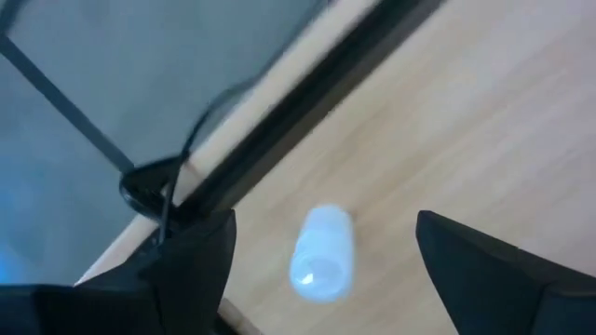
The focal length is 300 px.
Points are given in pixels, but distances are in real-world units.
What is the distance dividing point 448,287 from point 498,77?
0.141 metres

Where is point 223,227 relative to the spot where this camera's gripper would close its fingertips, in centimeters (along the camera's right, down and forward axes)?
(-3.3, -0.2, -1.8)

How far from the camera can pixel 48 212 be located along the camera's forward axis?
1021 millimetres

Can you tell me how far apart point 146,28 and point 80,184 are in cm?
54.8

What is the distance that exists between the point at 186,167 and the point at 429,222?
218mm

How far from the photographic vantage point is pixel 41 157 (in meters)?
0.978

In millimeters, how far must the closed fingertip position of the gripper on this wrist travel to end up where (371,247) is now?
113

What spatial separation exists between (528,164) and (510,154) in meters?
0.012

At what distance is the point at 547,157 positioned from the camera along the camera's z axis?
7.02 inches

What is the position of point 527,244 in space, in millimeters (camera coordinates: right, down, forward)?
(147, 48, 193)

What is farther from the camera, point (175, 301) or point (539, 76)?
point (539, 76)

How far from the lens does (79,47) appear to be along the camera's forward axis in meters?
0.863

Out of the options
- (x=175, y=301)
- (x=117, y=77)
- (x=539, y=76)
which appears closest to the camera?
(x=175, y=301)

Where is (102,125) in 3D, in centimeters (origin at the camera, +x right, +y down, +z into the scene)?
(-59.6, -13.6, 90.2)

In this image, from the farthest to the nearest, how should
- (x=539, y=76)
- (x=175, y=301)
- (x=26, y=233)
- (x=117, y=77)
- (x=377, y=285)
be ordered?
(x=26, y=233) → (x=117, y=77) → (x=377, y=285) → (x=539, y=76) → (x=175, y=301)

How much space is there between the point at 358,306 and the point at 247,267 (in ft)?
0.288

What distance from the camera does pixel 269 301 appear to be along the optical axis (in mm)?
232

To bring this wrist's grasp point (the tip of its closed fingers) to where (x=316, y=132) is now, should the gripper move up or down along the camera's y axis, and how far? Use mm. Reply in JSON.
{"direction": "up", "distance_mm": 43}

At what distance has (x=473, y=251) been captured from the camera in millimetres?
76

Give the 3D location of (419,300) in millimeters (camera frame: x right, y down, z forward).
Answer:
(85, 93, 215)

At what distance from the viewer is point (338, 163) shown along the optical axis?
199mm

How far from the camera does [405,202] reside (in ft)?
0.650

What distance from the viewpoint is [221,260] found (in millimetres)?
90

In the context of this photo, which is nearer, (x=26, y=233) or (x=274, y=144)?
(x=274, y=144)

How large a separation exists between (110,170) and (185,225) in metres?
0.854

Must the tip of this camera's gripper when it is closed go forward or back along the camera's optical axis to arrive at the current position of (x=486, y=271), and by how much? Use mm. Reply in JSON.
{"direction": "back", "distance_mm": 38}

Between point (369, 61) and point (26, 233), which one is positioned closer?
point (369, 61)
